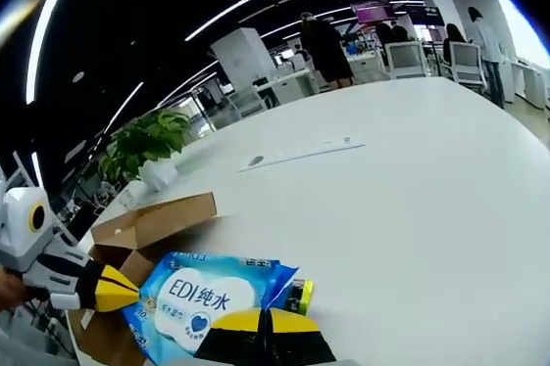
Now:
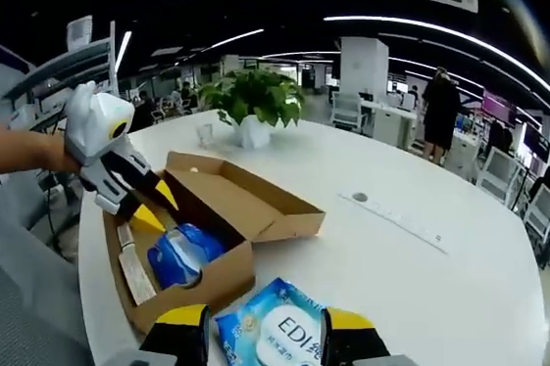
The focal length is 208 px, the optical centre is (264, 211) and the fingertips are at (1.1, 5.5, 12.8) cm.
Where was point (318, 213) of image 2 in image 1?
[203, 195]
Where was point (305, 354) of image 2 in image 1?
[195, 306]
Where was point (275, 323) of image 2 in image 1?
[167, 291]
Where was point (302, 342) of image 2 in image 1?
[190, 295]
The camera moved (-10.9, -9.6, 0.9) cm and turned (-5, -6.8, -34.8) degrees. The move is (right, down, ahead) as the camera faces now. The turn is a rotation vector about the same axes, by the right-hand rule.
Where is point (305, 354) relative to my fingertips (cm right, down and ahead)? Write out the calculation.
Match in image 1: (195, 306)
Lens distortion: too large to triangulate
Depth ≈ 16.7 cm
Right of the camera ≈ 4.1 cm
Down from the camera ≈ 14.2 cm
Offset = (right, down, depth) - fingertips = (4.1, 14.2, 16.7) - (1.1, 5.5, 12.8) = (3.0, 8.7, 3.9) cm
Between the fingers? no
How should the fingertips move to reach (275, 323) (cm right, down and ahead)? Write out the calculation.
Match in image 1: (167, 291)
Lens distortion: too large to triangulate
Depth ≈ 19.7 cm
Right of the camera ≈ 1.2 cm
Down from the camera ≈ 11.9 cm
Offset = (right, down, depth) - fingertips = (1.2, 11.9, 19.7) - (1.1, 5.5, 12.8) = (0.1, 6.4, 6.9) cm
Between the fingers? no
